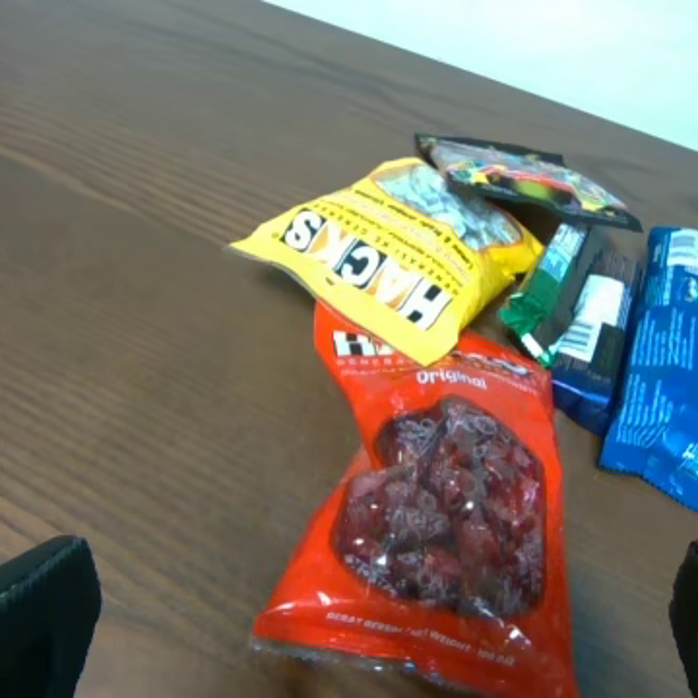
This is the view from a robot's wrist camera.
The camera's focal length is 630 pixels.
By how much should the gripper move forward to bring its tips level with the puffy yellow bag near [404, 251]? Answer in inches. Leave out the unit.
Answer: 8.2
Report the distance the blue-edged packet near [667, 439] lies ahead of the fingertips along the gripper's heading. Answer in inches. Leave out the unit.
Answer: 6.2
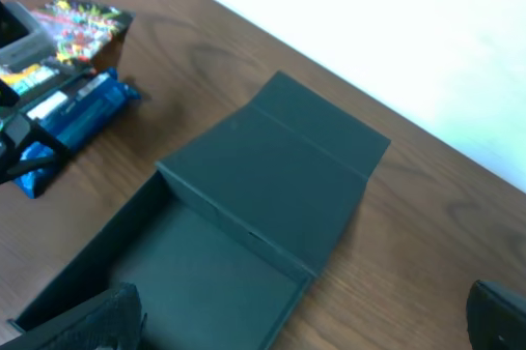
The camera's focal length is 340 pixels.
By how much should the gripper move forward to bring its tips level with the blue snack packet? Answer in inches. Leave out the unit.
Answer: 13.2
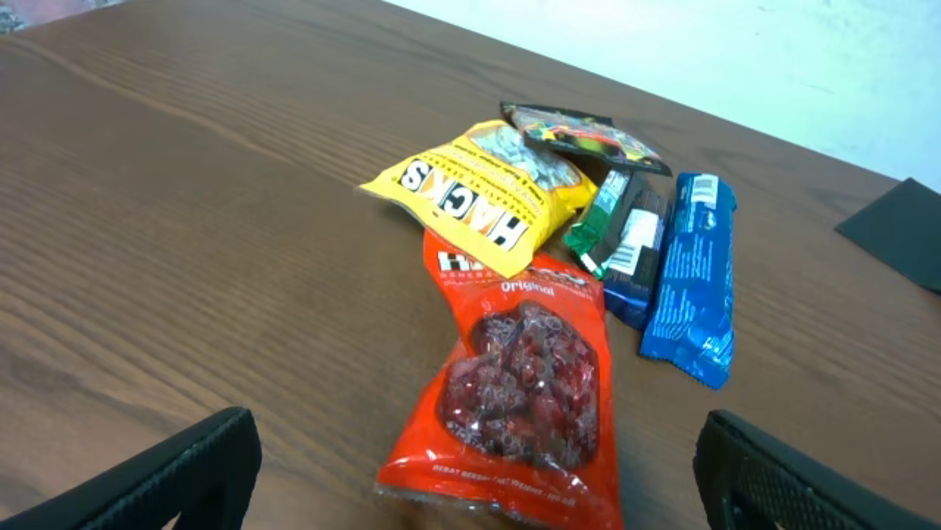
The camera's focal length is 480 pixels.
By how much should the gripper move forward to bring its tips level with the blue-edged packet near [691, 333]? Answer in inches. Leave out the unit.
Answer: 6.2
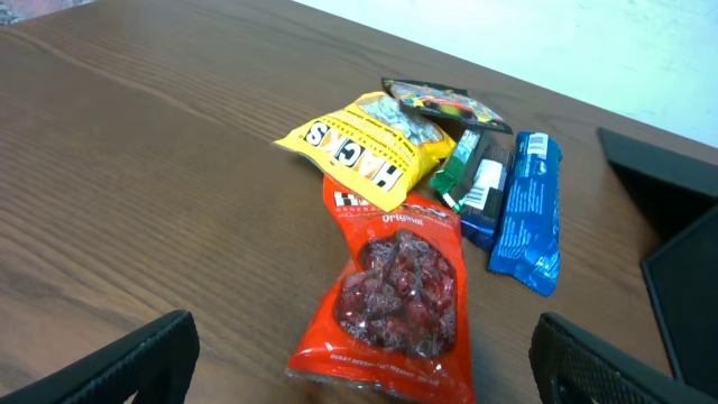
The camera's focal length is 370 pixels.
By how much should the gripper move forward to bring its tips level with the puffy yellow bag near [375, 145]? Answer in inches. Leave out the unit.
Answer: 8.2
